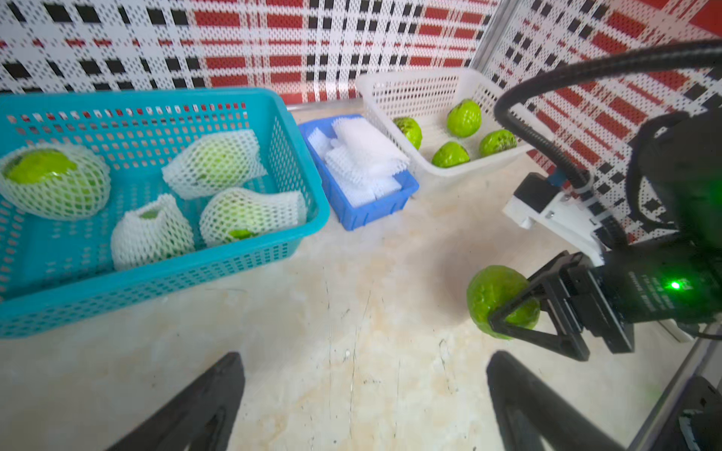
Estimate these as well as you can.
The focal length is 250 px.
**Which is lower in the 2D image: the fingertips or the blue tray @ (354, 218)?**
the fingertips

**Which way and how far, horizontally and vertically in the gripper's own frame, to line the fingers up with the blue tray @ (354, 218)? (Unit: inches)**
0.6 inches to the left, 3.0 inches down

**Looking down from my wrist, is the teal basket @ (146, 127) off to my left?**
yes

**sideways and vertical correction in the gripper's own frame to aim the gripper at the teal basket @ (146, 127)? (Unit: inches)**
11.7 inches to the left, 1.6 inches up

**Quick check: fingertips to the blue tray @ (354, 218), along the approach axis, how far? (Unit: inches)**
10.8 inches

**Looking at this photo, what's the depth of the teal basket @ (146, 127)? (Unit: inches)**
13.6 inches

